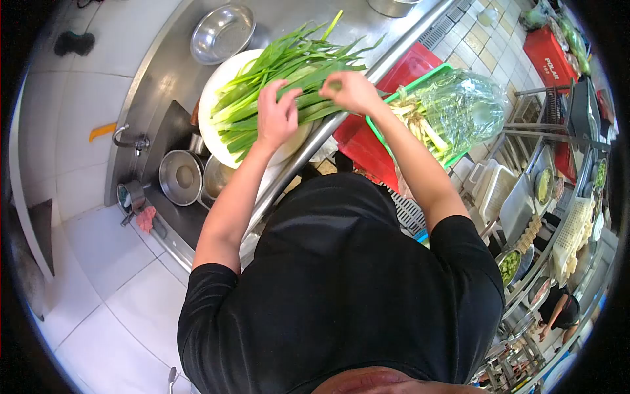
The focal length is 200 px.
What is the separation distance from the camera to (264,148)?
1.373ft

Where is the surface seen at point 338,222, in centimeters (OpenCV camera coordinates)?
(3.6, 5.7, 31.7)

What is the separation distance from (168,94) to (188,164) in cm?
37.2

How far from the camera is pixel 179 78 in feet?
1.896

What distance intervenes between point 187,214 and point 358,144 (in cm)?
91.8

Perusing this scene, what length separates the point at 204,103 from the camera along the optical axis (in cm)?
51.4

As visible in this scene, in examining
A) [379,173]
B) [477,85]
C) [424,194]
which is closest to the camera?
[424,194]

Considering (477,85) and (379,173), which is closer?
(477,85)

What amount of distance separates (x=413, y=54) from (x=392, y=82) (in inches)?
7.91

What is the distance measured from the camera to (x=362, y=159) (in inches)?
34.07

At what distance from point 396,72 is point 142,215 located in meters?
1.382

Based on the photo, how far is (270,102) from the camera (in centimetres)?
37.7

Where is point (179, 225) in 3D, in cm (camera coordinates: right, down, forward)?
(-73.7, 20.9, 89.9)

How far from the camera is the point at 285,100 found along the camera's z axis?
0.383 metres

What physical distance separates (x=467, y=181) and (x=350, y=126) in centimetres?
98.8

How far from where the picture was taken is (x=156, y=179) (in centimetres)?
86.7

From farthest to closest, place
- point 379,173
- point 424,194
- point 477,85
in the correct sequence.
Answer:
point 379,173 > point 477,85 > point 424,194

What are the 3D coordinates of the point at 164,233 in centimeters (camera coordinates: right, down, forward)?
(-73.4, 22.9, 75.9)

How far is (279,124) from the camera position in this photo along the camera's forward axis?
0.397 m

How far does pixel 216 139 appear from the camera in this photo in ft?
1.732

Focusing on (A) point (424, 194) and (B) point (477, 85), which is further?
(B) point (477, 85)

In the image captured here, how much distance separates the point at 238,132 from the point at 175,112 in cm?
49.4
